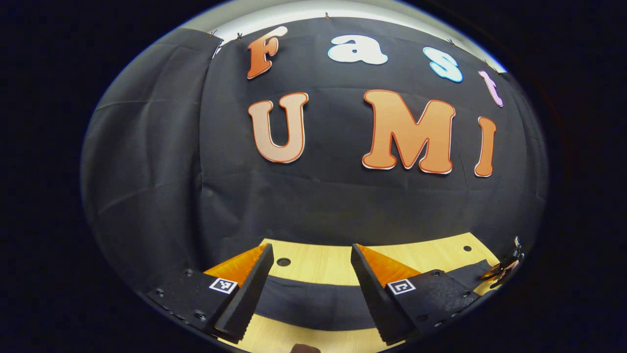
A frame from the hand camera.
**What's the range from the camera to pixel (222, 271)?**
3.1 inches or so.

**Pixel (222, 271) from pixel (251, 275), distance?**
approx 0.9 inches

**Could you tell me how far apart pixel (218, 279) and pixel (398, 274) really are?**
My estimate is 4.6 inches.

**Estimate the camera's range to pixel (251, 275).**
Roughly 3.2 inches.

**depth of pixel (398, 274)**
Roughly 3.0 inches.

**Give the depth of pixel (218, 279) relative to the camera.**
About 2.5 inches from the camera.

